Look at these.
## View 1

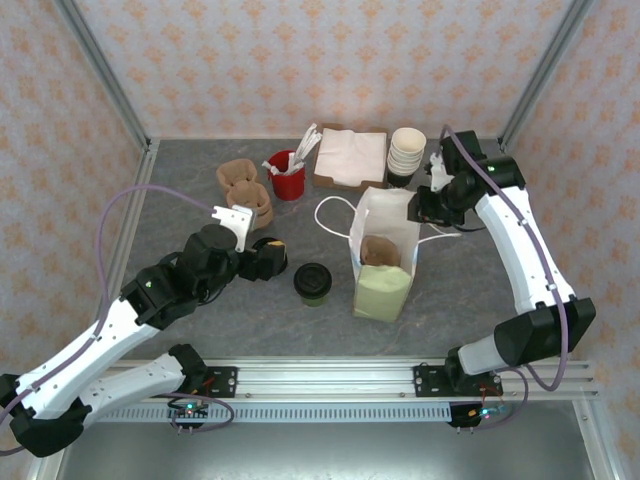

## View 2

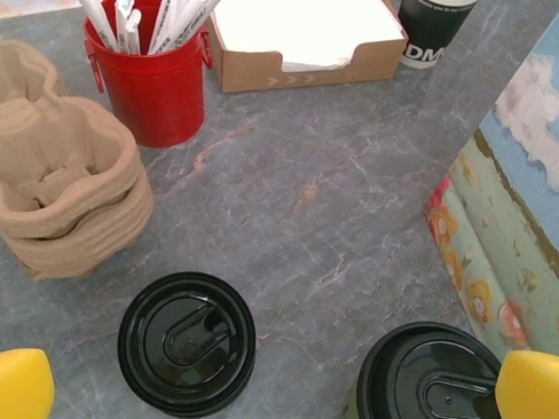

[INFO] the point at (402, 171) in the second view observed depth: 0.466 m
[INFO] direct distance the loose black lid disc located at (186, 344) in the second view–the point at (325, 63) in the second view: 0.327 m
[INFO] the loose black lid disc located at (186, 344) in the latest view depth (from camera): 0.307 m
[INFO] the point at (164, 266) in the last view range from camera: 0.384 m
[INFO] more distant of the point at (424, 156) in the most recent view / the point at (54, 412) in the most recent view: the point at (424, 156) in the most recent view
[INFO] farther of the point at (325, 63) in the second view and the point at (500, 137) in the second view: the point at (325, 63) in the second view
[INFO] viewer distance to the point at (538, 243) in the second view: 0.284 m
